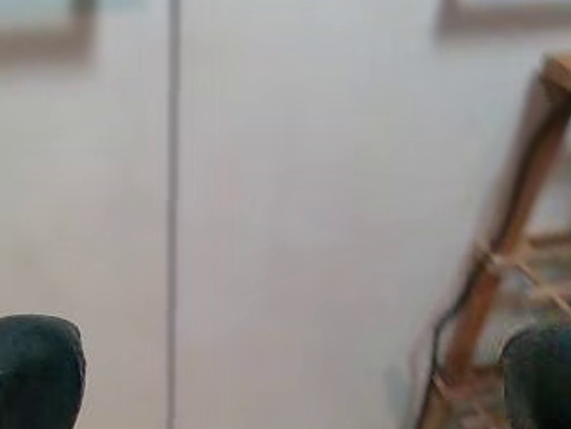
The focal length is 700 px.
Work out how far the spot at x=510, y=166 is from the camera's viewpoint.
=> About 63.1 centimetres
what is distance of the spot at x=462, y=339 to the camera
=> About 71.3 centimetres
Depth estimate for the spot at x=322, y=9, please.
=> About 47.5 centimetres
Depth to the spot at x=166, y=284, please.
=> About 55.8 centimetres
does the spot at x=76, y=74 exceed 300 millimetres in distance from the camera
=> Yep
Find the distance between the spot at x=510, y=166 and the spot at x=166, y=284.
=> About 31.6 centimetres
